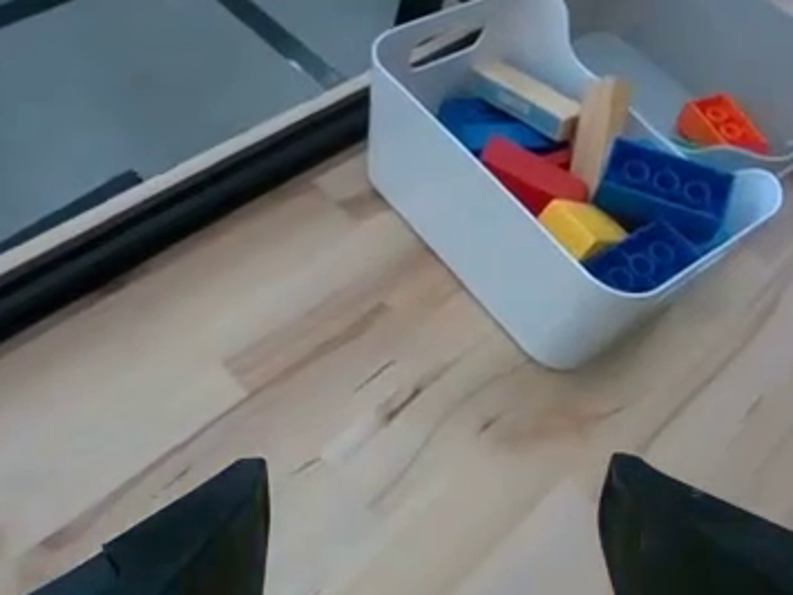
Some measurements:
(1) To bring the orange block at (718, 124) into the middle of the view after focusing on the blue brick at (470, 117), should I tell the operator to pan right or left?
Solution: Right.
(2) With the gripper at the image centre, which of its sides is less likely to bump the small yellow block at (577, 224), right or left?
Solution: Left.
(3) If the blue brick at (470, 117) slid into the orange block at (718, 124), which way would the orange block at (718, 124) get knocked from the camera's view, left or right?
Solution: Right.
